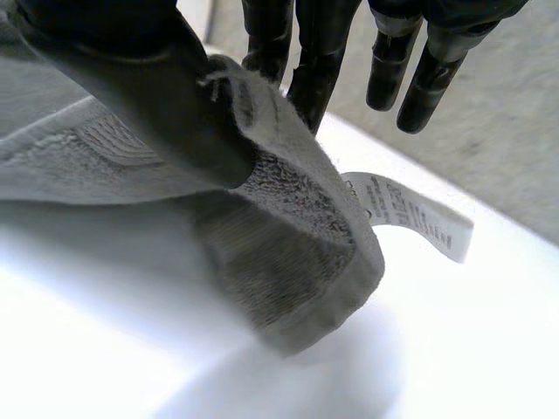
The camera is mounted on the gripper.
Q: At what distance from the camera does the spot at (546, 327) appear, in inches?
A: The depth is 15.0 in.
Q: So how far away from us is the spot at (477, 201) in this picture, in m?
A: Approximately 0.597 m.
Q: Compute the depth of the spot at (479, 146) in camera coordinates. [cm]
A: Roughly 58.6 cm from the viewpoint.
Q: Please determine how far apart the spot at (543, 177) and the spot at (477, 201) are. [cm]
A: Roughly 10.0 cm.
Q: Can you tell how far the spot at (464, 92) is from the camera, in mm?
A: Approximately 585 mm.
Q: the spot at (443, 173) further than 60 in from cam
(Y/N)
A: N.
